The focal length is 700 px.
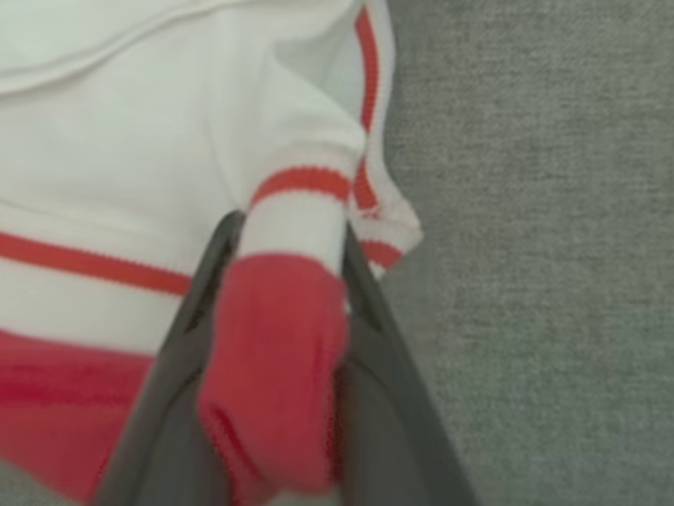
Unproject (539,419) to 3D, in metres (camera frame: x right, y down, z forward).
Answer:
(0.035, 0.029, 0.130)

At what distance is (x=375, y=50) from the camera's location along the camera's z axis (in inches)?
4.82

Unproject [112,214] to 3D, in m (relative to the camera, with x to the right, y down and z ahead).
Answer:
(-0.039, -0.007, 0.119)

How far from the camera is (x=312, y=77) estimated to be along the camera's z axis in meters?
0.115

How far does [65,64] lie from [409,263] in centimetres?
7.0

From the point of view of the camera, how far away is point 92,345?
0.389ft

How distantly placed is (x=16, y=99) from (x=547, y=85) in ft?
0.311

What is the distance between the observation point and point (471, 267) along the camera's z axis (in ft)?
0.423

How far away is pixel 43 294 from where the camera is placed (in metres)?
0.119

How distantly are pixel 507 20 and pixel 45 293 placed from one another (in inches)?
3.79

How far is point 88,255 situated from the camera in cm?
11.9

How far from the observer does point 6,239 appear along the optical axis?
0.120m

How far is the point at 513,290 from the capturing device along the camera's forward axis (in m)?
0.129

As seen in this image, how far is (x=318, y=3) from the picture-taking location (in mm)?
114

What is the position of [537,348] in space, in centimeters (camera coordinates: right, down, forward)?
(3.5, 1.6, 12.9)
